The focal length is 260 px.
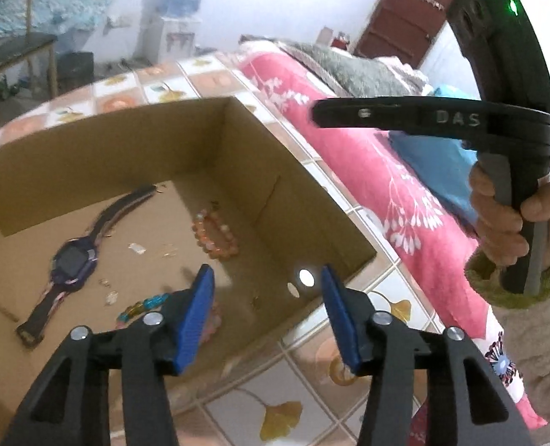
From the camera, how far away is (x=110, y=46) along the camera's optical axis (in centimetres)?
113.7

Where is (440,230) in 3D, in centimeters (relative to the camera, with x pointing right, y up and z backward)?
(28.8, -1.8, -38.4)

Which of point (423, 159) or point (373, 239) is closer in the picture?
point (373, 239)

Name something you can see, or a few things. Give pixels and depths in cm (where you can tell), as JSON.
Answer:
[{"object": "open cardboard box", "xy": [289, 160], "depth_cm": 22.3}, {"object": "pink flowered blanket", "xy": [372, 174], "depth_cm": 42.3}, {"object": "purple watch", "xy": [73, 264], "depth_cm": 18.4}, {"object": "orange bead bracelet", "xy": [216, 233]}]

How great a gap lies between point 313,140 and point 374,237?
223 millimetres

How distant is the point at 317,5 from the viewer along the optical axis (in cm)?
171.6

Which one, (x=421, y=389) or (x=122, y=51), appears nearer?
(x=421, y=389)

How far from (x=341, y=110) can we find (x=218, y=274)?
192 mm

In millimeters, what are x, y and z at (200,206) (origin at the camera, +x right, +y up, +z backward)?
(-87, 19, -293)

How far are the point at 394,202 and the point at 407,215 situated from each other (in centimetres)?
3.3

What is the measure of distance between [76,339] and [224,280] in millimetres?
197

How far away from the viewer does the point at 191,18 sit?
1.16 m

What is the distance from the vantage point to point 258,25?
5.395 feet

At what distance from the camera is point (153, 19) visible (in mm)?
1126

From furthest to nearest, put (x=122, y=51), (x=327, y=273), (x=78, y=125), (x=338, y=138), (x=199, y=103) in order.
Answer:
(x=122, y=51), (x=338, y=138), (x=199, y=103), (x=78, y=125), (x=327, y=273)

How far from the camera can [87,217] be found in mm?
229

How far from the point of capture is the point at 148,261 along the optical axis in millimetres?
232

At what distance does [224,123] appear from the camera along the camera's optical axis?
27.7 centimetres
